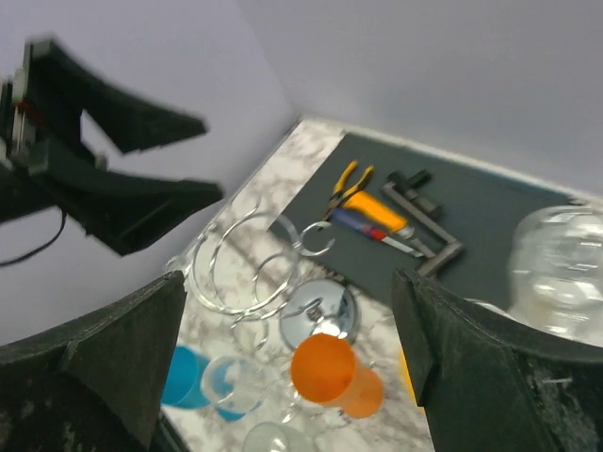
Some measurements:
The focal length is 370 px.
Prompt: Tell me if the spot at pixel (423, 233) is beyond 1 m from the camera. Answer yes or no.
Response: No.

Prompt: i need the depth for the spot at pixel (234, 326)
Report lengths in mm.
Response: Roughly 716 mm.

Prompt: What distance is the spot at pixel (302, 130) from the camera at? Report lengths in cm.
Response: Roughly 95.6 cm.

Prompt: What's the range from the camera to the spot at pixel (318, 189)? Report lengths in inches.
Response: Roughly 30.0 in.

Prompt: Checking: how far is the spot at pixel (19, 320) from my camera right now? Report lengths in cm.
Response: Roughly 72.7 cm.

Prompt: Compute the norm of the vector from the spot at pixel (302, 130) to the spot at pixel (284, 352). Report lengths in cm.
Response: Roughly 56.4 cm.

